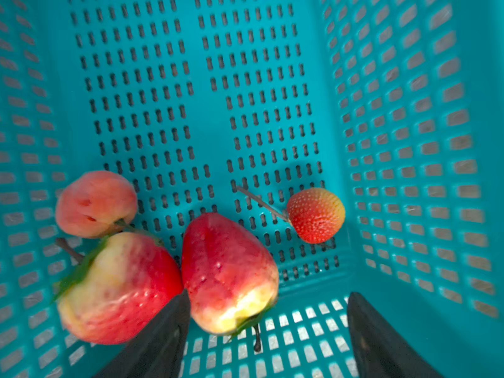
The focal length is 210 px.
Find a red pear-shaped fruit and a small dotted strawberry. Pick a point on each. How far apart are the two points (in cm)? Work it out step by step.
Red pear-shaped fruit: pixel (229, 272), depth ≈ 12.6 cm
Small dotted strawberry: pixel (316, 214), depth ≈ 14.1 cm
Difference across the image ≈ 6.3 cm
Depth difference = 14.1 - 12.6 = 1.5 cm
Total distance = √(difference across the image² + depth difference²) = √(6.3² + 1.5²) = 6.5 cm
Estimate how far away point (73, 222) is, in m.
0.12
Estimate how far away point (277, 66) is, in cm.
16.9
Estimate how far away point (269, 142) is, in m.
0.17
